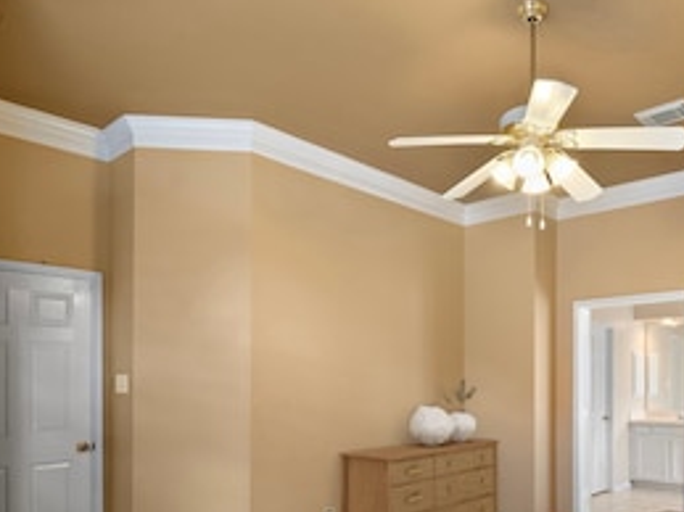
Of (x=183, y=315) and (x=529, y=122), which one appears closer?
(x=529, y=122)

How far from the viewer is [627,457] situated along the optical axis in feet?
22.9

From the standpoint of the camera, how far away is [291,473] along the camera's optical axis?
4.14 metres

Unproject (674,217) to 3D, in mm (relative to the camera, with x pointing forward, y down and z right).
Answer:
(4518, -300, 2617)

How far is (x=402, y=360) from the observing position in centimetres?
495

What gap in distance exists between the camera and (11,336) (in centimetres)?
411

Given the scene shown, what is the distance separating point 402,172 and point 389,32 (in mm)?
1872

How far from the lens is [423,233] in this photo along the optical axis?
5.30 meters

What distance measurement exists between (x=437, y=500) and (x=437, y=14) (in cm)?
322

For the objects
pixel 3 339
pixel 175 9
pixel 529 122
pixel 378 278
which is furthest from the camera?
pixel 378 278

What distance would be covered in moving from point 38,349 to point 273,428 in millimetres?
1472

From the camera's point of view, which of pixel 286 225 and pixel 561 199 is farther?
pixel 561 199

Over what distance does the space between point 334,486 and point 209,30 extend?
293 centimetres

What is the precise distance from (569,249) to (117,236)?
347 centimetres

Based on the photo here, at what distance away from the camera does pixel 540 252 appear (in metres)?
5.13

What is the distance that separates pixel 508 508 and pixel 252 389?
2.52 metres

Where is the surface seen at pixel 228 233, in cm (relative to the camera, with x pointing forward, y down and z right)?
(422, -9, -66)

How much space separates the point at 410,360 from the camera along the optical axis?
5.01 metres

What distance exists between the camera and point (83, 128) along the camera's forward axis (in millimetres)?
4489

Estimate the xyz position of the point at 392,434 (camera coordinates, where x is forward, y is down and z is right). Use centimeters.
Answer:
(476, 144, 43)

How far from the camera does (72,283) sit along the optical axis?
4.39m

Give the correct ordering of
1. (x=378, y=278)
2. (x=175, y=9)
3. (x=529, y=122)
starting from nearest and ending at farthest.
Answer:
(x=529, y=122) < (x=175, y=9) < (x=378, y=278)

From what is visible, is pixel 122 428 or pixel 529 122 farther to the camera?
pixel 122 428
